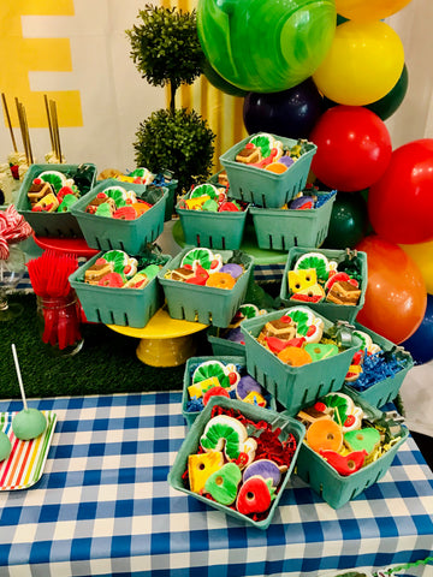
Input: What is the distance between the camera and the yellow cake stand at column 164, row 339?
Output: 120.2 cm
